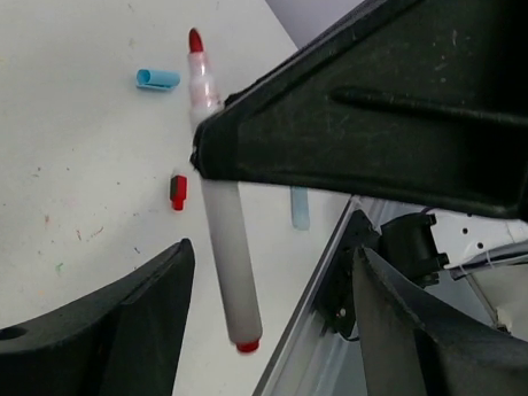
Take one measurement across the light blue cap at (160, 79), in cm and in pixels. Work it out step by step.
Physical span ≈ 4.4 cm
Opposite edges: (136, 77), (179, 82)
Apparent span = √((179 - 136)² + (82 - 77)²) = 43 px
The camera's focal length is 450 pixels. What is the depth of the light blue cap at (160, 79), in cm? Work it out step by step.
Depth = focal length · physical span / apparent span = 450 · 4.4 / 43 = 46.0 cm
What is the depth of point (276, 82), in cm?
10.4
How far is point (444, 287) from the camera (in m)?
0.847
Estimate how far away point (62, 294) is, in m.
0.339
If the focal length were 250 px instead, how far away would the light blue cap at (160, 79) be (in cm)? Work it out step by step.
Depth = focal length · physical span / apparent span = 250 · 4.4 / 43 = 25.6 cm
